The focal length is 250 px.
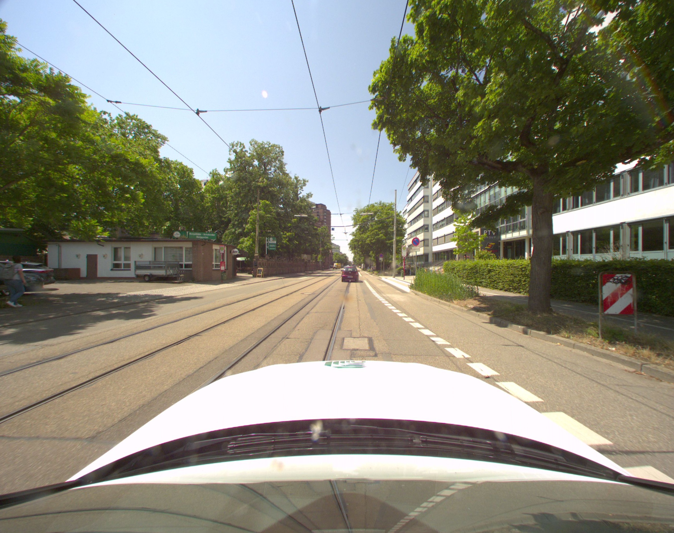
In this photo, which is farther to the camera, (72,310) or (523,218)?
(523,218)

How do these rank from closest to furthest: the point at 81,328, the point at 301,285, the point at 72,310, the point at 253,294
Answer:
1. the point at 81,328
2. the point at 72,310
3. the point at 253,294
4. the point at 301,285

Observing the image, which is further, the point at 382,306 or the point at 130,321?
the point at 382,306

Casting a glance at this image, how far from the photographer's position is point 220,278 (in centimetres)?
2055

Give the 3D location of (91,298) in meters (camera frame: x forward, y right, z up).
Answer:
(10.95, -10.85, -1.42)

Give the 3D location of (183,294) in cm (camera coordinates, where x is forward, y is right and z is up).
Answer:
(1343, -845, -154)

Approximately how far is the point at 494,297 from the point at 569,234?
13.5 m

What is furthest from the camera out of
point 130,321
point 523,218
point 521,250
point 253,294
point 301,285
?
point 521,250

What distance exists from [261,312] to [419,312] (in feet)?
17.0

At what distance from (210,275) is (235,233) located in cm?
2108

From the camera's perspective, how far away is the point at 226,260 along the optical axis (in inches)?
991

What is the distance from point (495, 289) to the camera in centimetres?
1521

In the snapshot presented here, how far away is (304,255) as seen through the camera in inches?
2860

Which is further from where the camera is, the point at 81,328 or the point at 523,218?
the point at 523,218

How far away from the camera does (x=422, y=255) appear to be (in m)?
54.9

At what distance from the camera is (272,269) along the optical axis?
117ft

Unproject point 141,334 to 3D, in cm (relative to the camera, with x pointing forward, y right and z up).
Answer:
(549, -435, -150)

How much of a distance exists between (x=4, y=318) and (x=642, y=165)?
1566 cm

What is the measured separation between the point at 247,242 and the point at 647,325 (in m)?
35.9

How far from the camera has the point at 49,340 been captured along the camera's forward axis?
16.7ft

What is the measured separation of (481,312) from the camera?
794 centimetres

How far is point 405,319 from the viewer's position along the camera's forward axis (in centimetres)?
727

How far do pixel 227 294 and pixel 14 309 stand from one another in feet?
22.8
